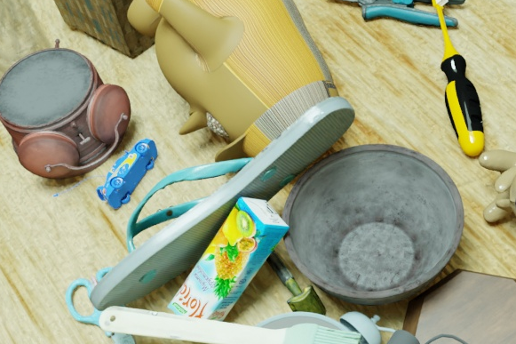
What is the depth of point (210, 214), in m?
0.65
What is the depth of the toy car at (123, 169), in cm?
78.0
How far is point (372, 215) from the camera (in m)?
0.65
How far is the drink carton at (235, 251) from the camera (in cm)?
66.9
